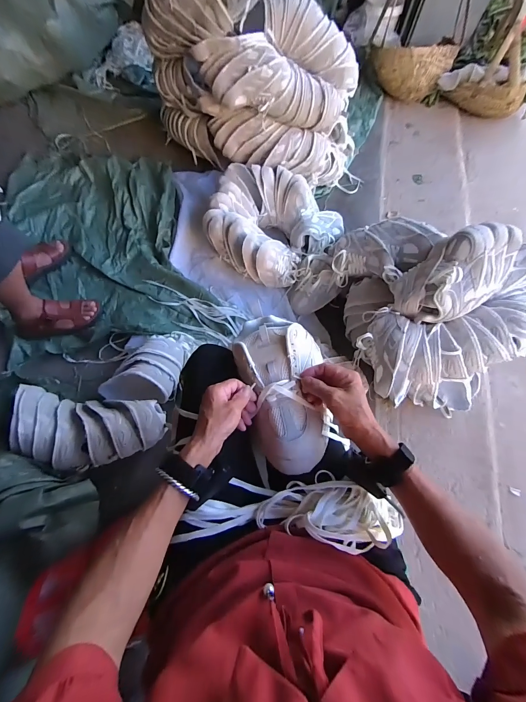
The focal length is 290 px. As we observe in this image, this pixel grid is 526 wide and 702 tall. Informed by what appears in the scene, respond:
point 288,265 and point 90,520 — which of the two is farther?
point 288,265

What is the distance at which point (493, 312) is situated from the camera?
735 mm

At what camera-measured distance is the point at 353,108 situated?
1614 mm

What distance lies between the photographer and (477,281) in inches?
27.39

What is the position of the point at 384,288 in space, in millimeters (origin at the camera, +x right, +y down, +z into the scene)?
(351, -180, 853)

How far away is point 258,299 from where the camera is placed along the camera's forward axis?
1.11m

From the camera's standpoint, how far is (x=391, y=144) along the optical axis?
1507 millimetres

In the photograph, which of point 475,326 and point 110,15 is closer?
point 475,326

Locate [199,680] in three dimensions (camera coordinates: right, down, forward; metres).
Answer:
(-0.050, 0.260, 0.232)

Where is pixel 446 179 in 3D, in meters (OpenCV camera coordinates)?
(0.888, -0.830, 1.422)

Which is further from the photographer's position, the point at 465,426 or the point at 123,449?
the point at 465,426

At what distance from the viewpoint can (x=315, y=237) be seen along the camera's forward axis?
3.494 feet

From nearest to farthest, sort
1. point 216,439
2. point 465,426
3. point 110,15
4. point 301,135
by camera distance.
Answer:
1. point 216,439
2. point 465,426
3. point 301,135
4. point 110,15

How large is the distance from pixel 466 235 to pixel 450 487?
697 mm

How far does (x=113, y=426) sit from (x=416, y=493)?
0.78 meters

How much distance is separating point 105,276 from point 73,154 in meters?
0.94

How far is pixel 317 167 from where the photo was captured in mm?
1163

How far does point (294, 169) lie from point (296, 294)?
503 millimetres

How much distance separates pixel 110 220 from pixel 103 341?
62.1 centimetres

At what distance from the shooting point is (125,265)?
1208mm

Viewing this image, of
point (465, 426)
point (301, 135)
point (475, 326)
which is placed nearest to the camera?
point (475, 326)

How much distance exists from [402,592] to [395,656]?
0.17 metres

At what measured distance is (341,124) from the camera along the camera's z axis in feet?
3.75
